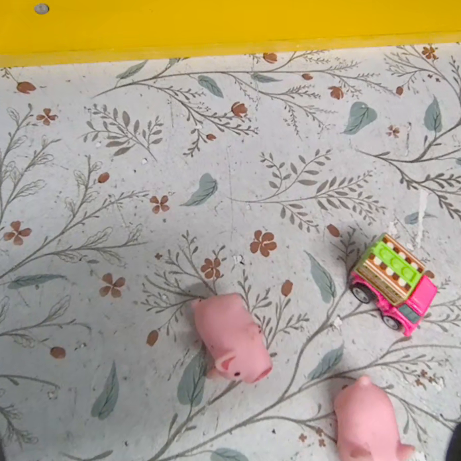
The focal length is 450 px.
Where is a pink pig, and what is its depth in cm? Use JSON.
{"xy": [371, 450], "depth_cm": 21.6}
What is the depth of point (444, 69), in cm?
36.0
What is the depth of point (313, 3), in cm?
35.4
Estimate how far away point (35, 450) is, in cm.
21.7
